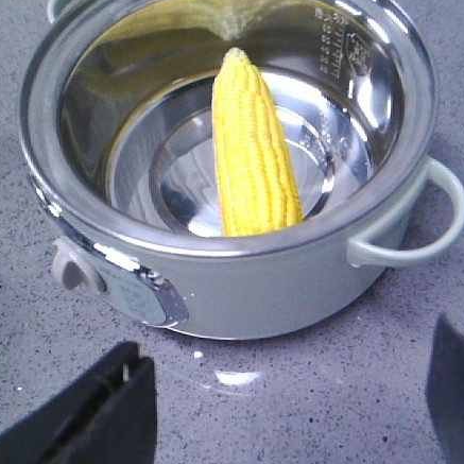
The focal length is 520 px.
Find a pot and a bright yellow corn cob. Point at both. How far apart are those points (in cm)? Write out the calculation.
Pot: at (117, 143), depth ≈ 38.1 cm
Bright yellow corn cob: at (254, 169), depth ≈ 31.9 cm
Difference in the image plane ≈ 10.5 cm
Depth difference = 38.1 - 31.9 = 6.2 cm
Distance = sqrt(difference in the image plane^2 + depth difference^2) = sqrt(10.5^2 + 6.2^2) = 12.2 cm
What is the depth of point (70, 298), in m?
0.381
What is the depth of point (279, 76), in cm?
40.6
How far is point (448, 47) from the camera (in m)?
0.510
